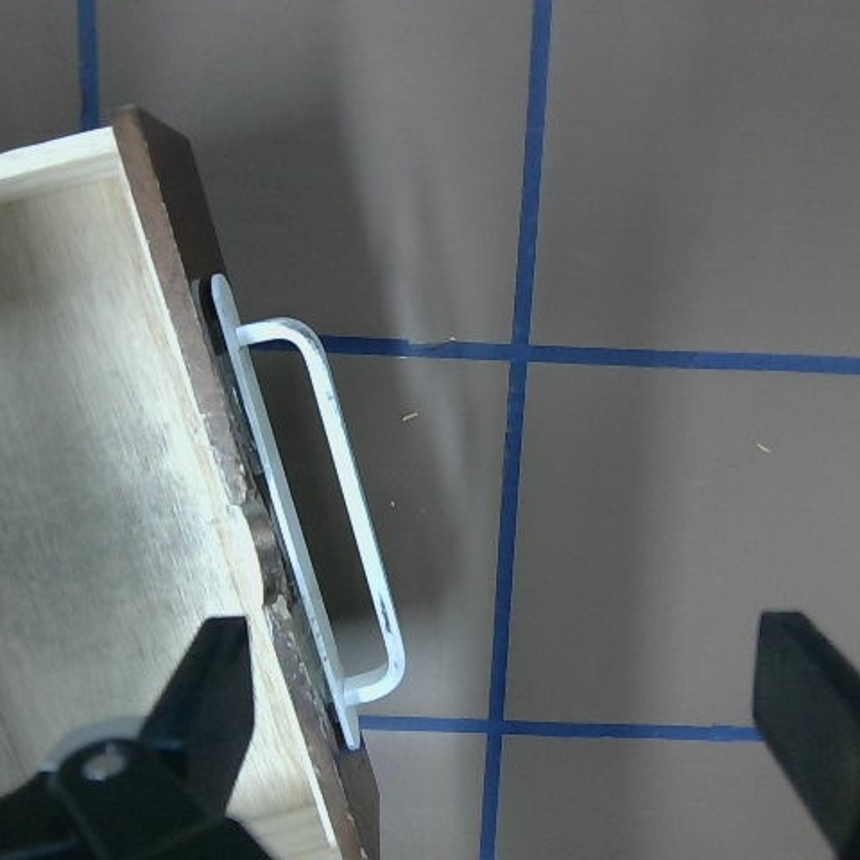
1. The handle at pixel (378,681) right of the gripper?
no
2. Tell me the up/down offset of the handle at pixel (378,681) relative to the end effector's line of sight in the wrist image.
Nudge it 10.9 centimetres down.
3. Depth of the handle at pixel (378,681) from the viewer?
35.6 centimetres or so.
